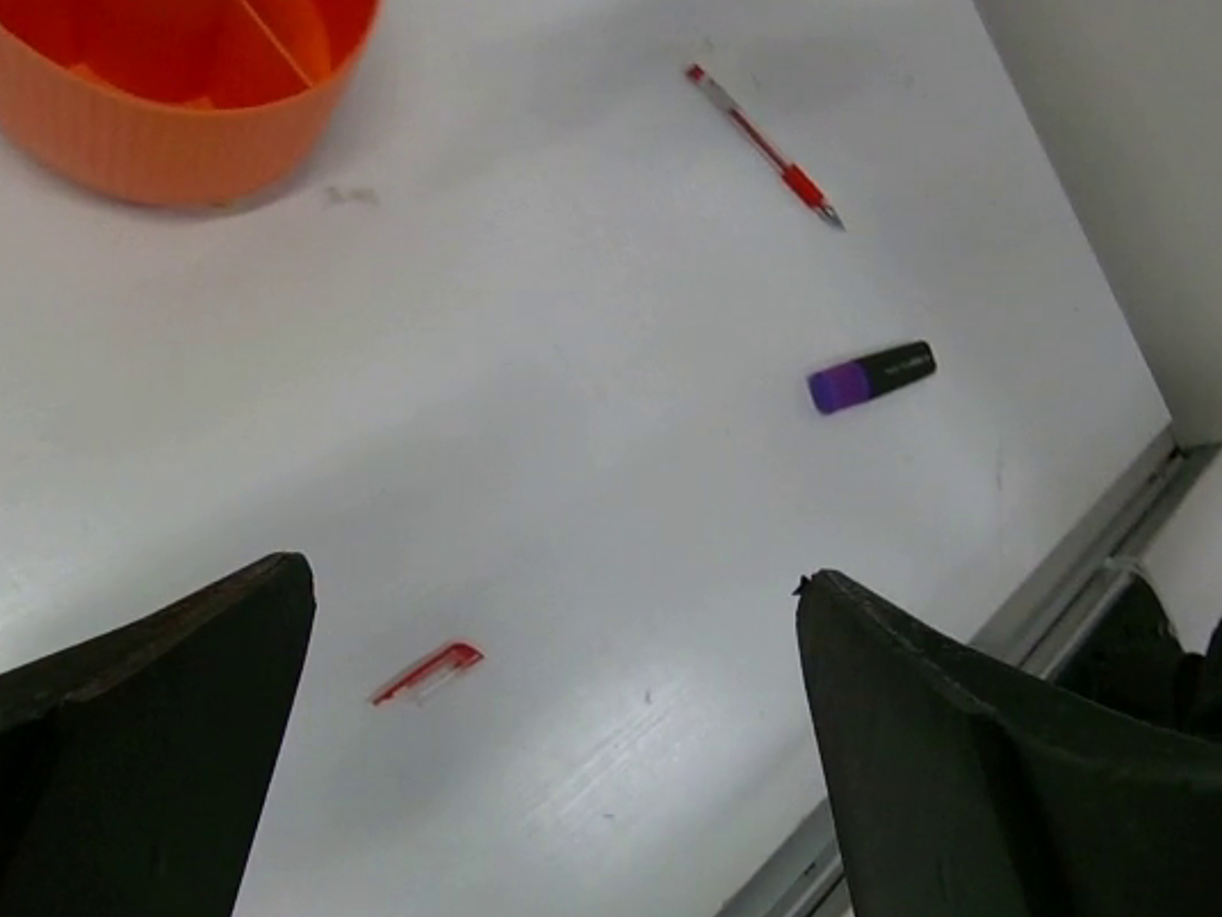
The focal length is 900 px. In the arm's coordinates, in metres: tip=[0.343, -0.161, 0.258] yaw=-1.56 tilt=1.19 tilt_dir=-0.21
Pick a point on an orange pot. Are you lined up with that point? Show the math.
Orange pot: pixel (167, 62)
Going straight down, the gripper lands at: (276, 653)
Offset right in the picture ~ -0.071 m
Offset up in the picture ~ 0.208 m
Picture right, in the arm's axes = (cos(yaw), sin(yaw)) = (cos(-1.56), sin(-1.56)) = (0.011, -1.000)
Picture up, in the arm's axes = (-sin(yaw), cos(yaw)) = (1.000, 0.011)
Move = offset right * picture right + offset up * picture up = -0.071 * (0.011, -1.000) + 0.208 * (1.000, 0.011) = (0.207, 0.073) m
Goal = tip + move = (0.343, -0.161) + (0.207, 0.073) = (0.550, -0.088) m
Length of the move = sqrt(0.207**2 + 0.073**2) = 0.219 m
Lined up (within 0.02 m)? 0.219 >= 0.02, so no
